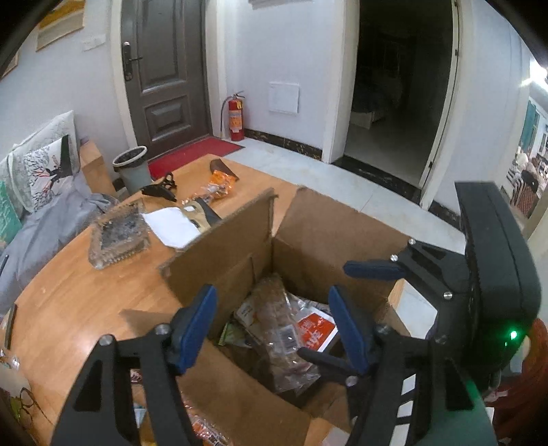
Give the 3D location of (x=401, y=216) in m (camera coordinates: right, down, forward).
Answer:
(0.836, -0.102, 1.184)

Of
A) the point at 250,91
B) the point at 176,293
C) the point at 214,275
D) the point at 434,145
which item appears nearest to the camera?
the point at 176,293

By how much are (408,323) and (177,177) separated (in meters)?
1.035

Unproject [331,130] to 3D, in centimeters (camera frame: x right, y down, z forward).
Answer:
(45.0, -78.8, 144.7)

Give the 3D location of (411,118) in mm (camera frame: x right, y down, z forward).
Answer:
(1885, -1556, 2097)

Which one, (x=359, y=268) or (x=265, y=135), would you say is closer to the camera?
(x=359, y=268)

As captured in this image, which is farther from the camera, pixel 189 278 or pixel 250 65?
pixel 250 65

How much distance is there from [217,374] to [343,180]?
152.2 centimetres

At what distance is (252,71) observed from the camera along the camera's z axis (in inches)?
59.29

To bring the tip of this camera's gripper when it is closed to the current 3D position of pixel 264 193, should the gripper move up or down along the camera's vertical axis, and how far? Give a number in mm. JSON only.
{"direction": "up", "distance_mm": 71}

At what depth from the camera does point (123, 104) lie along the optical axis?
107.3 centimetres

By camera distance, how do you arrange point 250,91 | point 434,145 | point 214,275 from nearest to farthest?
point 214,275 → point 434,145 → point 250,91

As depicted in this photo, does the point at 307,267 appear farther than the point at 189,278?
Yes

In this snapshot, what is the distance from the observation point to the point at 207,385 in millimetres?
105

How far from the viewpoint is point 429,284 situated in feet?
0.397

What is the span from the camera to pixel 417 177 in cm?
157.7

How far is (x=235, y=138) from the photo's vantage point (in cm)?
196.7

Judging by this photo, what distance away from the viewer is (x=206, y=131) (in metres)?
2.080

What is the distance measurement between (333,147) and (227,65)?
52.66 inches

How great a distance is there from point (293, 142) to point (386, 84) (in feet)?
5.875

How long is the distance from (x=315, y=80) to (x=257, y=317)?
5.402 ft

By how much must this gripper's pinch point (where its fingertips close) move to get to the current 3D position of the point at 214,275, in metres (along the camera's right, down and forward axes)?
(-0.056, 0.006, 0.062)

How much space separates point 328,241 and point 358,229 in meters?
0.035

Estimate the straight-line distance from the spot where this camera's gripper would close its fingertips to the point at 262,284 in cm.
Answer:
14.0

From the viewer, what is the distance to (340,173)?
1.526m

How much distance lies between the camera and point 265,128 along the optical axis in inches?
72.79

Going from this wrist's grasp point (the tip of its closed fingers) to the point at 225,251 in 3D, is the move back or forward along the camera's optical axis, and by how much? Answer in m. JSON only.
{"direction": "forward", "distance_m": 0.059}
